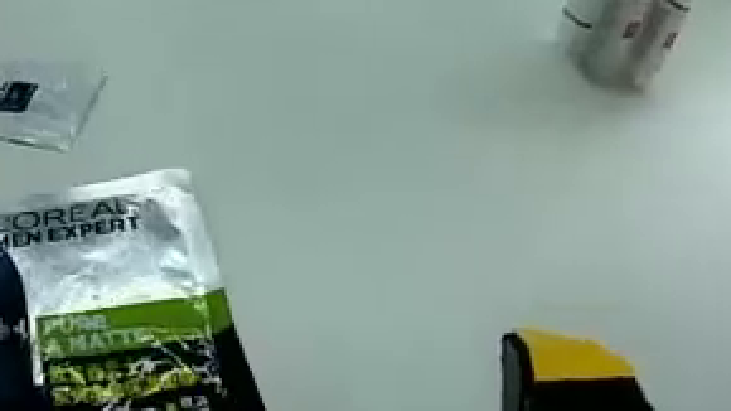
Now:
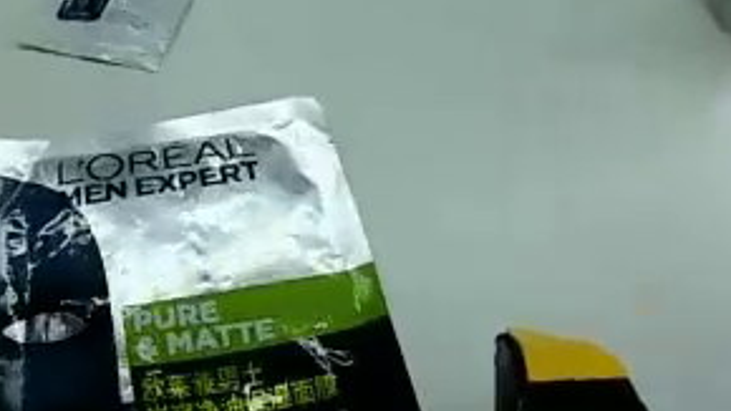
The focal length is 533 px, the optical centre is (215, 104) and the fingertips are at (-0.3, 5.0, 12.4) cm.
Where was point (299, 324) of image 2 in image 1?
[165, 331]
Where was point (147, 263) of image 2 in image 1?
[55, 288]
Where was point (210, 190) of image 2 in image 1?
[102, 237]
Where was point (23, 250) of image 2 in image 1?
out of view
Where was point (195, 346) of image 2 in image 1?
[88, 346]
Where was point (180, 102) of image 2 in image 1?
[83, 173]
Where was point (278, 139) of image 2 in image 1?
[155, 200]
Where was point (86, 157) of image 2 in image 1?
[13, 214]
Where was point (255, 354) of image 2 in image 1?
[133, 352]
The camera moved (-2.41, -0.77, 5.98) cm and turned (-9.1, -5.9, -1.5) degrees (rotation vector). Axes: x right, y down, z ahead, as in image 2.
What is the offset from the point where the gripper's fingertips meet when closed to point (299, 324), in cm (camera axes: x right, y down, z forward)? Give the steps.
In image 1: (165, 331)
Lens distortion: significant, but it mostly cancels in the depth
Without the rotation = (165, 331) rotated by (9.1, 5.9, 1.5) degrees = (217, 235)
Shift in y = 235 - 324 = -89 px
Pixels from centre = 235 - 104 = 131 px
Depth = (focal length * move down - pixels from centre * move ahead) / shift = (533 * (-0.77) - 131 * 5.98) / (-89) = (-410.41 - 783.38) / (-89) = -1193.79 / (-89) = 13.4 cm
Right of the camera ~ 2.3 cm
Down from the camera ~ 5.9 cm
From the fingertips = (right, down, depth) - fingertips = (2.3, 5.9, 13.4) - (-0.3, 5.0, 12.4) = (2.6, 0.9, 1.0) cm
Is that point where the fingertips would close? maybe
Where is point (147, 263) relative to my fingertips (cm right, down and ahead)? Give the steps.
In image 1: (55, 288)
Lens distortion: too large to triangulate
Estimated depth ~ 15.3 cm
Right of the camera = (x - centre x) * depth / focal length = (147 - 215) * 15.3 / 533 = -2.0 cm
Down from the camera = (y - centre y) * depth / focal length = (263 - 104) * 15.3 / 533 = 4.6 cm
From the fingertips = (right, down, depth) - fingertips = (-2.0, 4.6, 15.3) - (-0.3, 5.0, 12.4) = (-1.7, -0.4, 2.9) cm
Is that point where the fingertips would close? no
